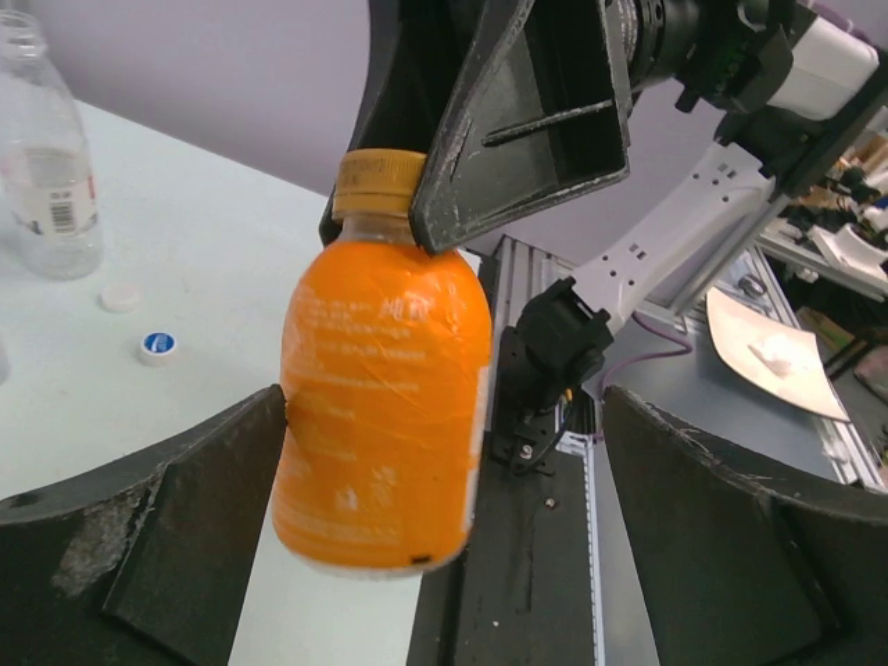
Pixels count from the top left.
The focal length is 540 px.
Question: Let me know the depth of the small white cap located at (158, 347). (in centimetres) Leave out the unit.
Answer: 48.2

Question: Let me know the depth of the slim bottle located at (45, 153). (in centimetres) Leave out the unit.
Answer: 42.7

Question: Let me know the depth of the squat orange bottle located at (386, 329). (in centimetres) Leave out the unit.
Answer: 14.2

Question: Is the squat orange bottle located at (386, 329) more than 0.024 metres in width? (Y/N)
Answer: Y

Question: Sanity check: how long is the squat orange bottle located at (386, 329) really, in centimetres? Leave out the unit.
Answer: 11.4

